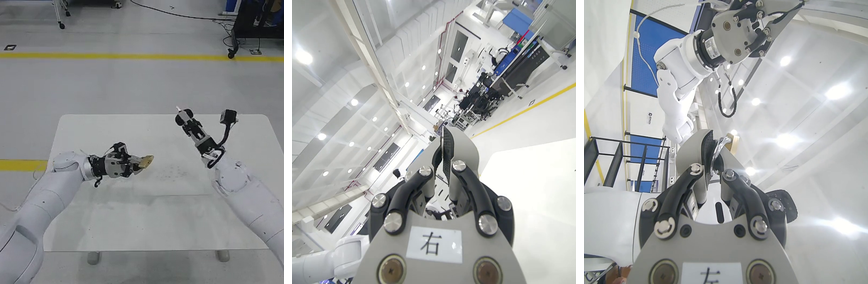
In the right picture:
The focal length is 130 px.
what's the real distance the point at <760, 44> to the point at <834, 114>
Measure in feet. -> 17.1
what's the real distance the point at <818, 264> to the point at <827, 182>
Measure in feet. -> 7.9
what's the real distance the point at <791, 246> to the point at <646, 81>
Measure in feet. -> 22.1
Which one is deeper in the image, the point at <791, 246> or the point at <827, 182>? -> point at <791, 246>
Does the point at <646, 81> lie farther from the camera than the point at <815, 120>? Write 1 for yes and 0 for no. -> 0
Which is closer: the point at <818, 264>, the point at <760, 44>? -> point at <760, 44>
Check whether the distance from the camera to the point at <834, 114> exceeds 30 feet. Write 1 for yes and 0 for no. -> 0
